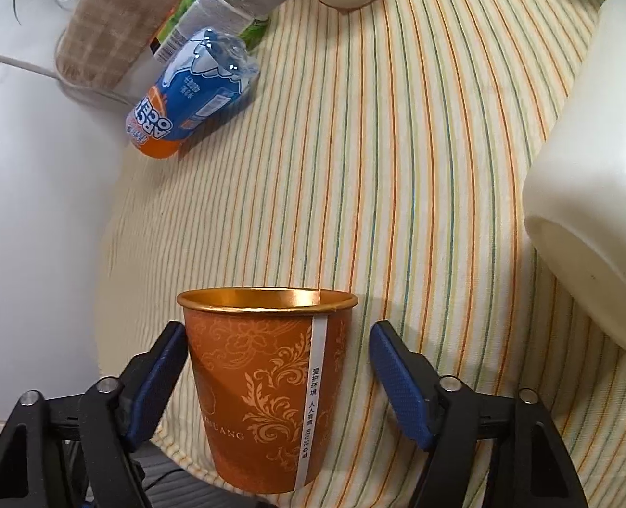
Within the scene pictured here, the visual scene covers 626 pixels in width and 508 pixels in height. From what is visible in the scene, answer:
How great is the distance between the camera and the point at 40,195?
31.3 centimetres

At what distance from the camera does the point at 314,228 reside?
155mm

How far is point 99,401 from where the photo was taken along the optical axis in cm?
5.8

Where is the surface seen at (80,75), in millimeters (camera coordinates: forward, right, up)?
(308, -376, 300)

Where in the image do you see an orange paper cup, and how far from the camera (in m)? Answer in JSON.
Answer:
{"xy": [265, 389], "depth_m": 0.087}

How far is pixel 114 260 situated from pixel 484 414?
16.05 inches

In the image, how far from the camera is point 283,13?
206 millimetres

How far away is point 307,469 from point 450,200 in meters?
0.127

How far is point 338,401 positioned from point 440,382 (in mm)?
69

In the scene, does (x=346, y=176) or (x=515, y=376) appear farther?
(x=346, y=176)

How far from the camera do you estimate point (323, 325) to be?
0.304 feet

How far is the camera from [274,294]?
0.462ft

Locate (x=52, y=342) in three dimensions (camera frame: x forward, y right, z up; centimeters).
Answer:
(32.6, -41.8, -15.1)

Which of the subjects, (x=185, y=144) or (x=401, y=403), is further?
(x=185, y=144)

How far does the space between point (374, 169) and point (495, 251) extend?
0.227 ft

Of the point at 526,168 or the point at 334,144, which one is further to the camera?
the point at 334,144

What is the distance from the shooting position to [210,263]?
20.4 cm

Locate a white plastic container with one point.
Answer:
(607,167)

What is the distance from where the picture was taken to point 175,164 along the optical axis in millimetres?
263
